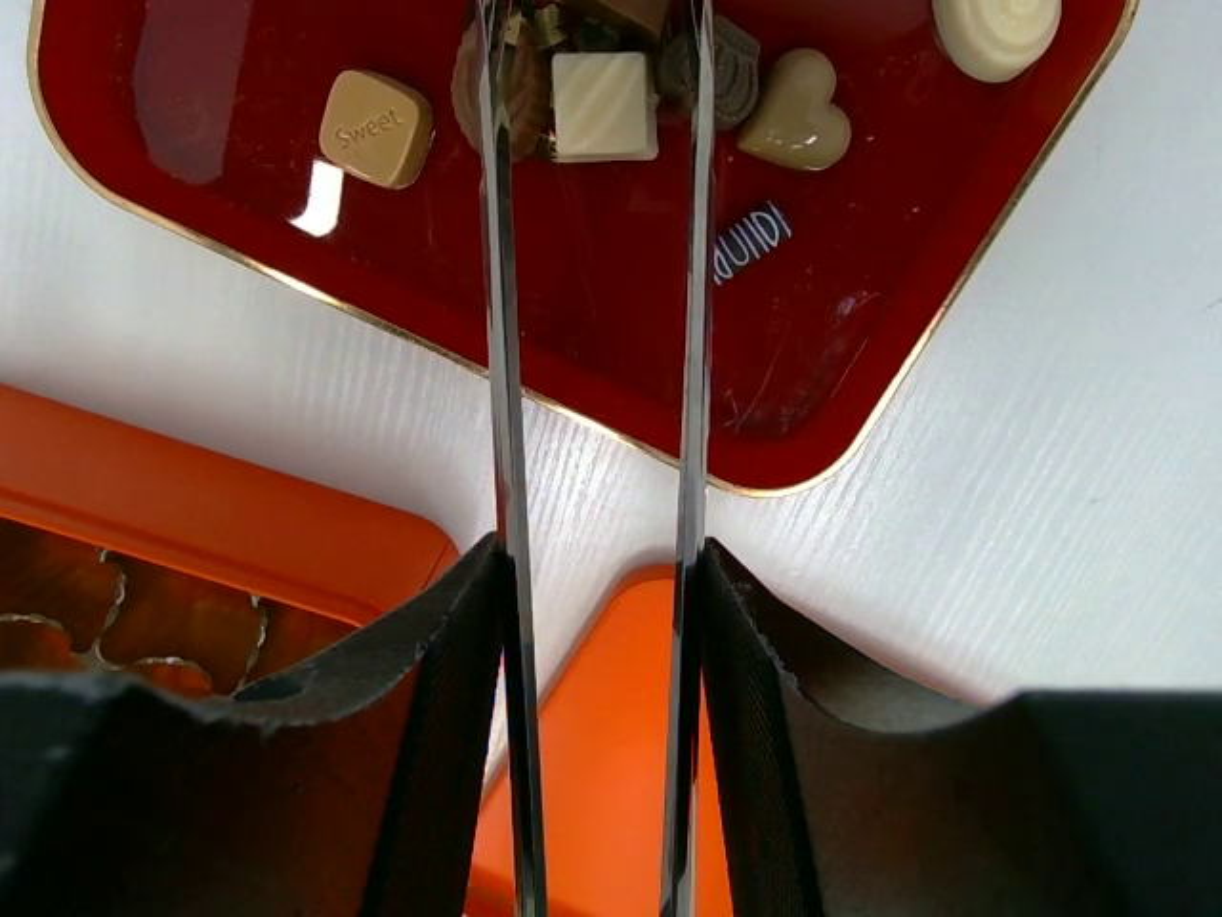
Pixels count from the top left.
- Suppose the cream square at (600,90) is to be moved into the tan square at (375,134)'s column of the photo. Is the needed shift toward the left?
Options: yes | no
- yes
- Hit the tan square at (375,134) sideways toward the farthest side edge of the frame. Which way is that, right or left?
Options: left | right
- right
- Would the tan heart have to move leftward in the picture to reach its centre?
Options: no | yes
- yes
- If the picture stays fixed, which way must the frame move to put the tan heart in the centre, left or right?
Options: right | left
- right
